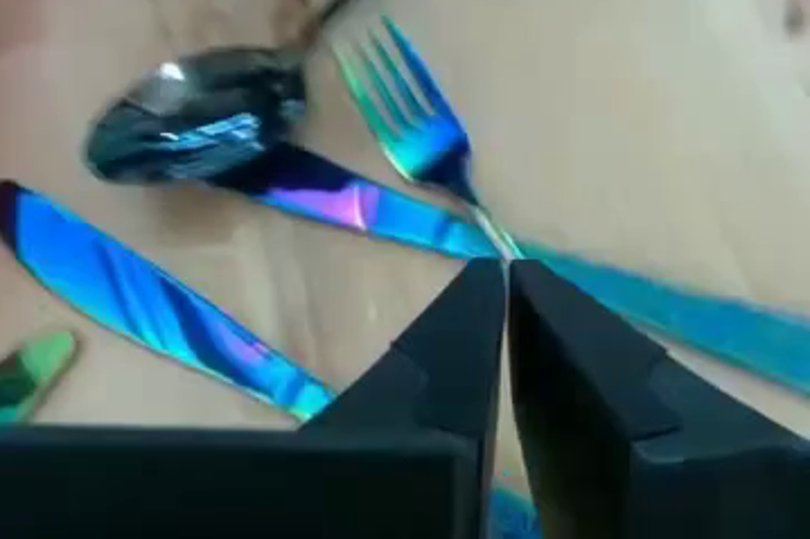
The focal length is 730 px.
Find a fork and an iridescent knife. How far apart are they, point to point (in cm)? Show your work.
Fork: at (414, 122), depth ≈ 22.2 cm
Iridescent knife: at (86, 269), depth ≈ 20.7 cm
Difference in the image plane ≈ 10.2 cm
Depth difference = 22.2 − 20.7 = 1.5 cm
Straight-line distance = √(difference in the image plane² + depth difference²) = √(10.2² + 1.5²) = 10.3 cm
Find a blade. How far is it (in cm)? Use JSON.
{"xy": [3, 398], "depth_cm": 19.2}
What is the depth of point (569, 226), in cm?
20.7
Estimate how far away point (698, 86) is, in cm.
22.4
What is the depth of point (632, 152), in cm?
21.6
